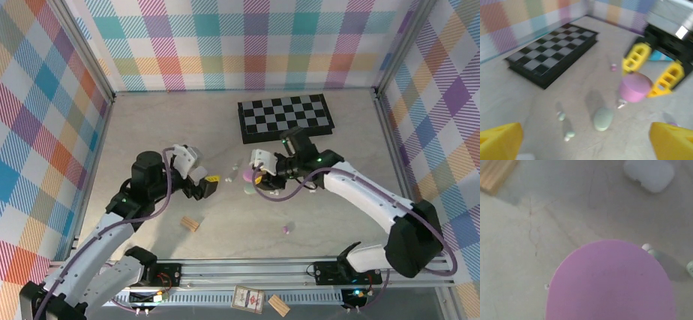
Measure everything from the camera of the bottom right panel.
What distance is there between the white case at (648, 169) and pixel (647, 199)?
36 millimetres

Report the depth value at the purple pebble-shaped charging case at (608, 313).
75 millimetres

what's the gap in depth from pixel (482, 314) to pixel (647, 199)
60 millimetres

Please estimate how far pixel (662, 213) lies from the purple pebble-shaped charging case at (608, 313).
251 millimetres

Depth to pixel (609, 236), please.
290 millimetres

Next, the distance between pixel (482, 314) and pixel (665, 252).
201 millimetres

